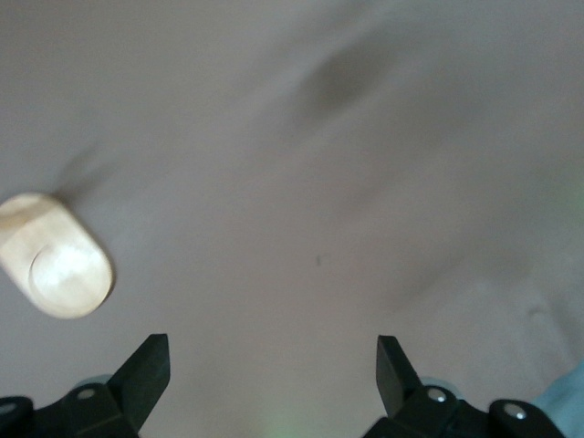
What's the depth to the surface at 473,87? Use metres.

The camera sees the surface at 473,87 at a depth of 0.635 metres.

In terms of depth, which comes first from the camera: the surface at 551,309 or the surface at 31,76?

Checking the surface at 551,309 against the surface at 31,76, the one with less depth is the surface at 31,76.

Camera-to-surface at 258,210 range? Use metres.

The surface at 258,210 is at a depth of 0.617 metres.

Tell me if the surface at 533,309 is nearer to the camera than 0.53 metres. Write 1 for yes and 0 for no.

0

Guess how far the surface at 538,228 is from the lens. Use metres.

Along the camera's viewing axis, the surface at 538,228 is 0.683 metres out.

